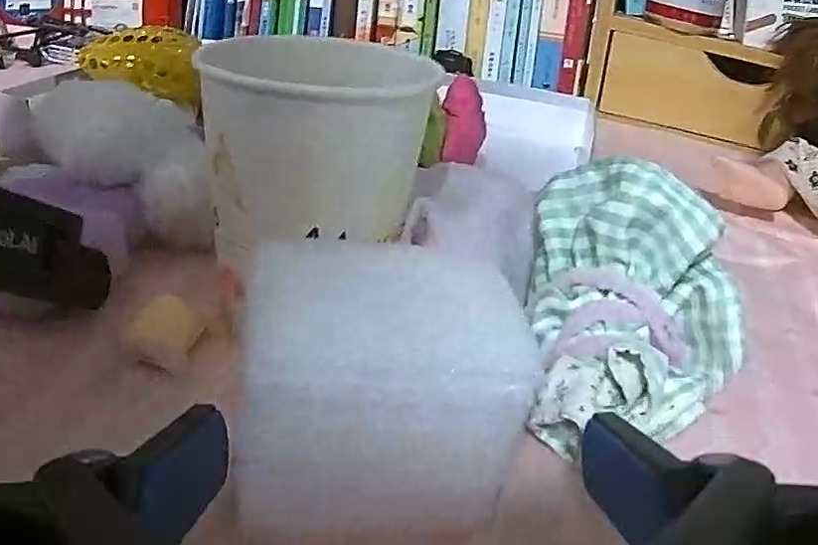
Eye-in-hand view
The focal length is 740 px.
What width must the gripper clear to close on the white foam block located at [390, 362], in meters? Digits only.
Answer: 0.058
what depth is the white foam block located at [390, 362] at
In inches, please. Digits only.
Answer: 5.7
